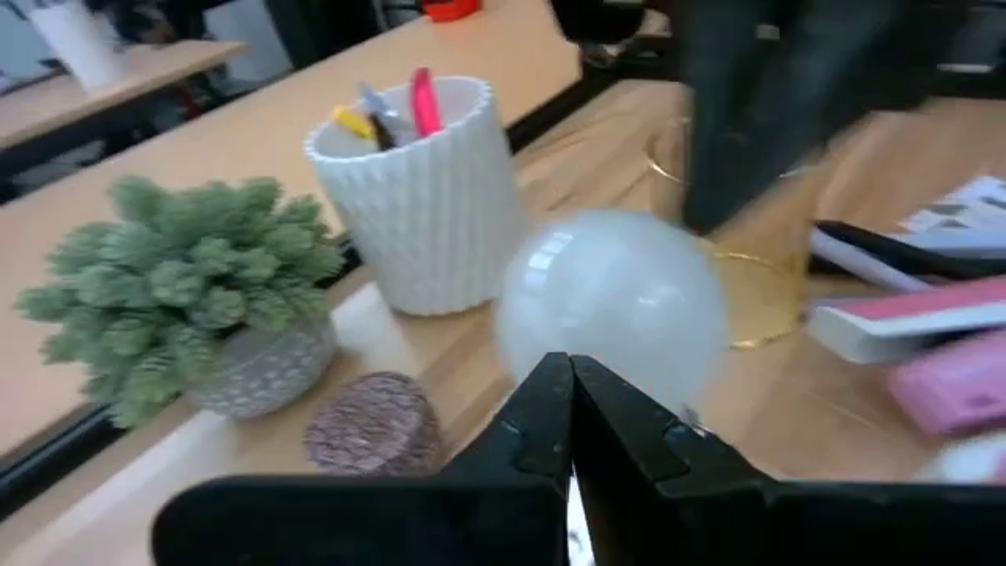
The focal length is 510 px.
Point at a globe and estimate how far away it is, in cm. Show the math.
Location: (609, 296)
Edge pixels: (504, 279), (727, 329)
Apparent span = √((727 - 504)² + (329 - 279)²) = 229 px
Real span ≈ 5.7 cm
Depth = focal length · real span / apparent span = 510 · 5.7 / 229 = 12.7 cm
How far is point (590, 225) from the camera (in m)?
0.13
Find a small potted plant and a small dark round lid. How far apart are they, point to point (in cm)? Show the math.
Small potted plant: pixel (186, 301), depth ≈ 22.6 cm
Small dark round lid: pixel (371, 437), depth ≈ 23.3 cm
Difference across the image ≈ 10.3 cm
Depth difference = 23.3 - 22.6 = 0.7 cm
Distance = √(difference across the image² + depth difference²) = √(10.3² + 0.7²) = 10.3 cm
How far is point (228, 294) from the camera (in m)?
0.24
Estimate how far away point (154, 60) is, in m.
1.98
